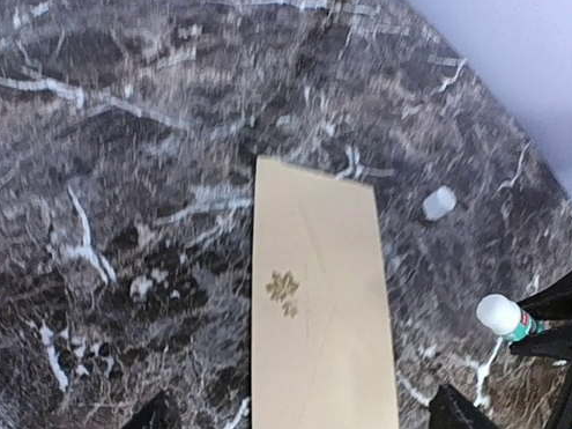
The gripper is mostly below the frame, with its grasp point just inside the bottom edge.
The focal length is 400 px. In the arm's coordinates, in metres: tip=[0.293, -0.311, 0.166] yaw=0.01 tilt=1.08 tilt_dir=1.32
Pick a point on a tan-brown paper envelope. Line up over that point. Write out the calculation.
Tan-brown paper envelope: at (324, 394)
Spot straight below the gripper: (197, 423)
Error right in the image ≈ 0.081 m
Error up in the image ≈ 0.022 m
Image right, in the arm's axes = (cos(yaw), sin(yaw)) = (cos(0.01), sin(0.01)) = (1.000, 0.010)
Image up, in the arm's axes = (-sin(yaw), cos(yaw)) = (-0.010, 1.000)
Move = error right × image right + error up × image up = 0.081 × (1.000, 0.010) + 0.022 × (-0.010, 1.000) = (0.081, 0.023) m
Goal = tip + move = (0.293, -0.311) + (0.081, 0.023) = (0.374, -0.288) m
Distance to move = √(0.081² + 0.023²) = 0.084 m
Already lined up (within 0.02 m)? 0.084 ≥ 0.02, so no
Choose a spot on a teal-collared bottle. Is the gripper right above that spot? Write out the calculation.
Teal-collared bottle: at (498, 313)
Spot straight below the gripper: (197, 423)
Error right in the image ≈ 0.151 m
Error up in the image ≈ 0.054 m
Image right, in the arm's axes = (cos(yaw), sin(yaw)) = (cos(0.01), sin(0.01)) = (1.000, 0.010)
Image up, in the arm's axes = (-sin(yaw), cos(yaw)) = (-0.010, 1.000)
Move = error right × image right + error up × image up = 0.151 × (1.000, 0.010) + 0.054 × (-0.010, 1.000) = (0.150, 0.056) m
Goal = tip + move = (0.293, -0.311) + (0.150, 0.056) = (0.443, -0.255) m
Distance to move = √(0.150² + 0.056²) = 0.160 m
Lined up (within 0.02 m)? 0.160 ≥ 0.02, so no
